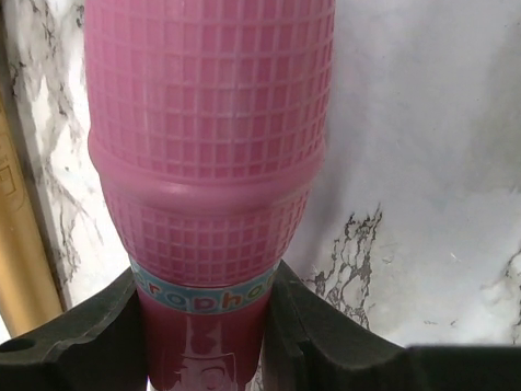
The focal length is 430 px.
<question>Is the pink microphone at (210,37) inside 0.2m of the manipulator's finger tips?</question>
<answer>Yes</answer>
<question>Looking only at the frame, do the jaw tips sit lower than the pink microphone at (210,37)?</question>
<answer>Yes</answer>
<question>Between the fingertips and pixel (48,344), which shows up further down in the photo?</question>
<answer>Pixel (48,344)</answer>
